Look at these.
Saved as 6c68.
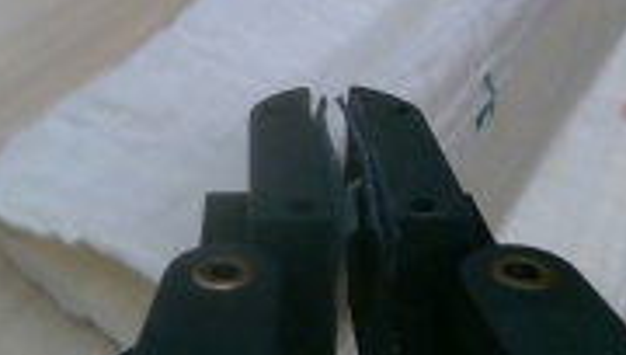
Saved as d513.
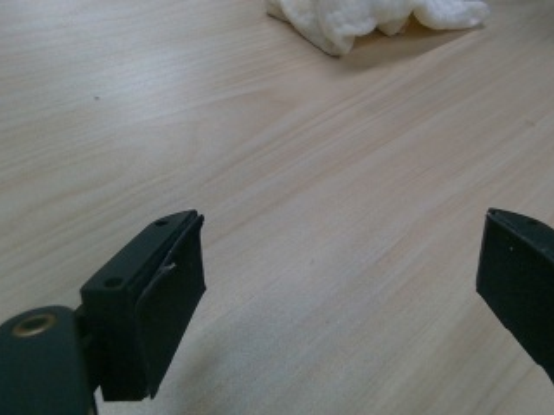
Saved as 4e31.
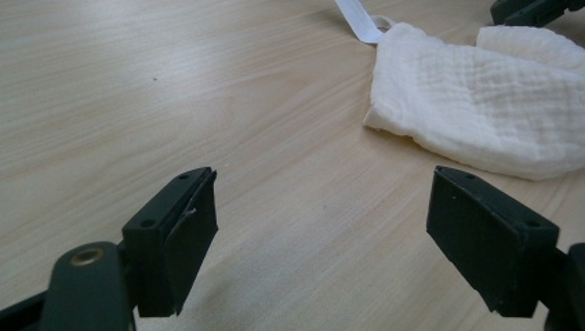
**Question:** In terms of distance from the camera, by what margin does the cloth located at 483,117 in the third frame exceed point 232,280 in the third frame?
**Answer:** 6.1 cm

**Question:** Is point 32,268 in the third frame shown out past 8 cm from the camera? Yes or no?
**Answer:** Yes

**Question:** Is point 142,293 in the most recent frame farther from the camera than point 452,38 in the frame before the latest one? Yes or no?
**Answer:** No

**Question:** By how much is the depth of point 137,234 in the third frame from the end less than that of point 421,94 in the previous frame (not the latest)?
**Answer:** 5.7 cm

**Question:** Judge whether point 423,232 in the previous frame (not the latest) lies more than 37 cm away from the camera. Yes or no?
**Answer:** No

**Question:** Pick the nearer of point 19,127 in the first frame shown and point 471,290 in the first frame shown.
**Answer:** Point 471,290 in the first frame shown

